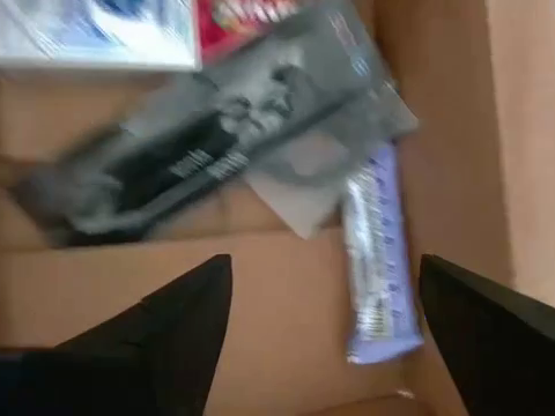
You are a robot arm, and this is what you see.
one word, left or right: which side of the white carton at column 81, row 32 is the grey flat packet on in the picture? right
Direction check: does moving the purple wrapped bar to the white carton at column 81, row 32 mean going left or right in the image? left
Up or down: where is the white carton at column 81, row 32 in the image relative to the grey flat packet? up
